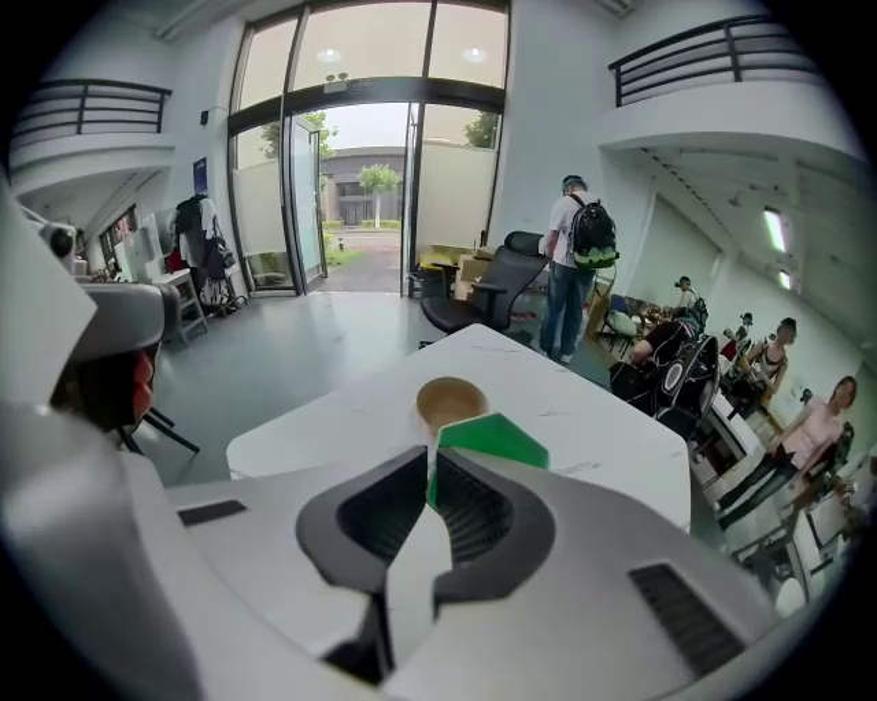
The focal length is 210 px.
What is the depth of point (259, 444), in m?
0.257
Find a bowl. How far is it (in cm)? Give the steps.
Location: (450, 400)
Edges: (421, 417), (476, 387)
Apparent size = √((476 − 421)² + (417 − 387)²) = 63 px
True size ≈ 10.9 cm
Distance from the camera = focal length × true size / apparent size = 210 × 10.9 / 63 = 36.3 cm
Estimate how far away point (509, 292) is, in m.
1.396
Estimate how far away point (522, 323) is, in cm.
218.2
